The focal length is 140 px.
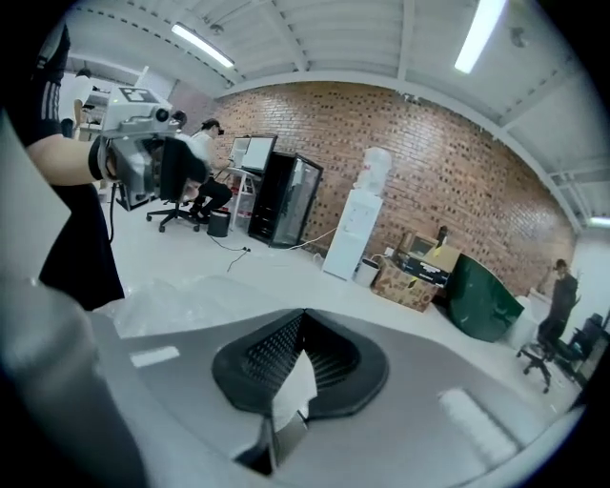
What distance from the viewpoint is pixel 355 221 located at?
127.9 centimetres

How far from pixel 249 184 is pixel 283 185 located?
60.3 centimetres

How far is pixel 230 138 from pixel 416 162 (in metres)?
3.026

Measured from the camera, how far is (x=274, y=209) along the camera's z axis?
162.9 centimetres

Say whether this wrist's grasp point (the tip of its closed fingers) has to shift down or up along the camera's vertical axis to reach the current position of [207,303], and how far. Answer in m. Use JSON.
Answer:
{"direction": "down", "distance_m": 0.281}

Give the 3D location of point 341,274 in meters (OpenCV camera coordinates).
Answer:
(0.362, 0.355, 1.393)

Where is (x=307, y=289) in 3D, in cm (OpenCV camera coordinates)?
(1.3, 38.7, 106.2)

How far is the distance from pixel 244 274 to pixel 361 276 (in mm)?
1097

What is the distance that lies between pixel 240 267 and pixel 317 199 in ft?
4.078

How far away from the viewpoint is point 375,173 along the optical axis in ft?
3.929

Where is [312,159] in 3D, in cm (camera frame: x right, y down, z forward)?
(8.6, -104.6, 175.7)

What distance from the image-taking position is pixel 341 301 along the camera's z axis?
1024mm

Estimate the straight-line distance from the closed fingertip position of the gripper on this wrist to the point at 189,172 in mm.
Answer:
178

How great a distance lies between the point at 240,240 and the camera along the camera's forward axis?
153.8 centimetres

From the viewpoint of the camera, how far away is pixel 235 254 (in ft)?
4.013

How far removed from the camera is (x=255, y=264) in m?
1.176

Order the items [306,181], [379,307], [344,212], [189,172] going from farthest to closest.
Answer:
1. [306,181]
2. [344,212]
3. [379,307]
4. [189,172]

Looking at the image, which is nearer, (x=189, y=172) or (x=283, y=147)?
(x=189, y=172)

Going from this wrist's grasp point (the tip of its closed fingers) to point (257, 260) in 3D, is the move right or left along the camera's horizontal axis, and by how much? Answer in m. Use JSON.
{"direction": "left", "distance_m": 0.422}

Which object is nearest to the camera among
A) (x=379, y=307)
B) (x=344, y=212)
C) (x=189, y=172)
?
(x=189, y=172)

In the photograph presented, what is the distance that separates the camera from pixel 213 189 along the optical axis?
140.5 cm

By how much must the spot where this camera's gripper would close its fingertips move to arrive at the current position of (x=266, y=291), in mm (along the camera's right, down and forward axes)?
(-251, 292, 786)

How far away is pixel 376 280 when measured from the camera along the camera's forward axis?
1.320m

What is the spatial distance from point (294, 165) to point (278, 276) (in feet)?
3.736

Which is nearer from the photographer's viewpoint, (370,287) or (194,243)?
(194,243)

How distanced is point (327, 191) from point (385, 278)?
121.4 cm
